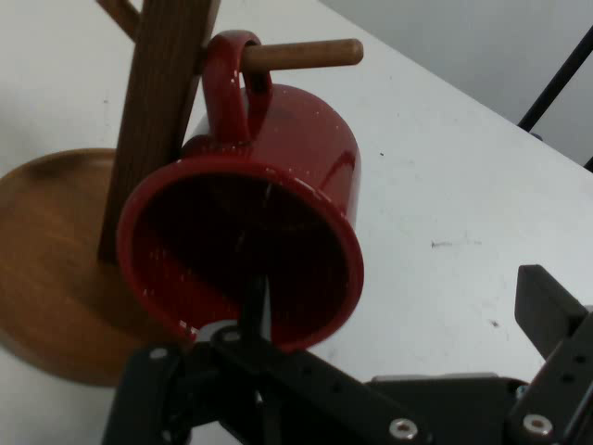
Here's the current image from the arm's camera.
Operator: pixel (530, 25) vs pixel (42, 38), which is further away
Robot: pixel (530, 25)
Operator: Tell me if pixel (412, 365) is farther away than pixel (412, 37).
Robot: nope
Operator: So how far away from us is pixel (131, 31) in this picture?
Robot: about 21.2 cm
